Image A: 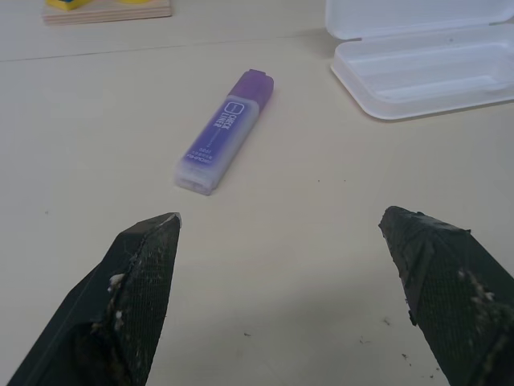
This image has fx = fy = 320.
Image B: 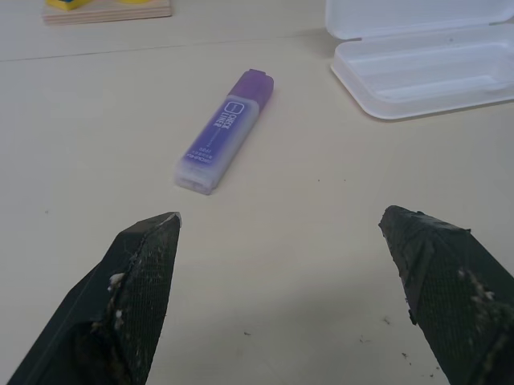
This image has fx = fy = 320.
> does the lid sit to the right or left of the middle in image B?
Right
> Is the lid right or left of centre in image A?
Right
